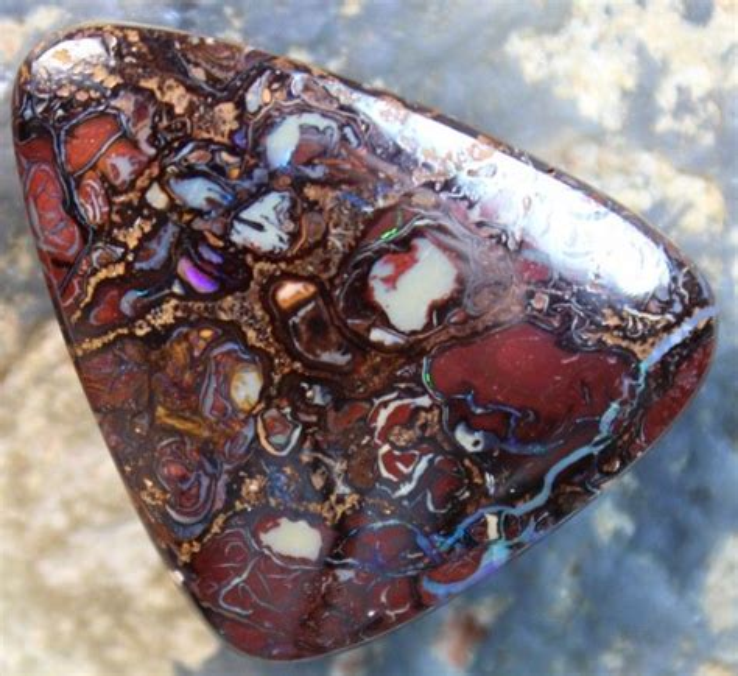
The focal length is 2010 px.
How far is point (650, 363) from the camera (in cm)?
9.4
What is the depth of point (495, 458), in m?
0.09
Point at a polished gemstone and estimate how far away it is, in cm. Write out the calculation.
Pixel: (338, 330)
Edges: (14, 125), (600, 486)
Size in the image = √((600 − 14)² + (486 − 125)²) = 688 px
Real size ≈ 3.2 cm
Distance = focal length × real size ÷ size in the image = 2010 × 3.2 ÷ 688 = 9.3 cm
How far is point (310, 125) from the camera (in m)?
0.09
